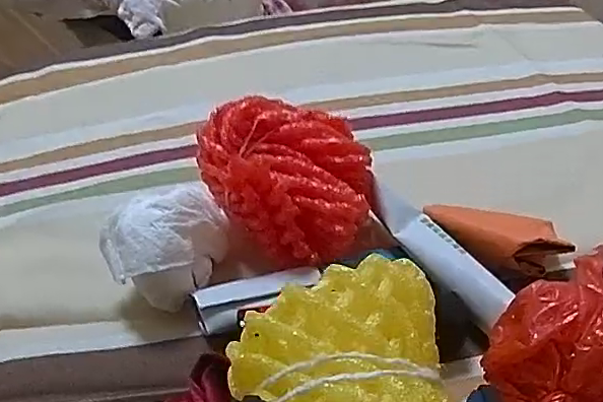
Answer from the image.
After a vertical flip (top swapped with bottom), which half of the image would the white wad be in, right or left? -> Left.
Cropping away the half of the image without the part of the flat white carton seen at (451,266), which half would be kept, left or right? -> Right.
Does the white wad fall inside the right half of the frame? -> No.
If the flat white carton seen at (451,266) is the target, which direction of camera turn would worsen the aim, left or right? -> Left.
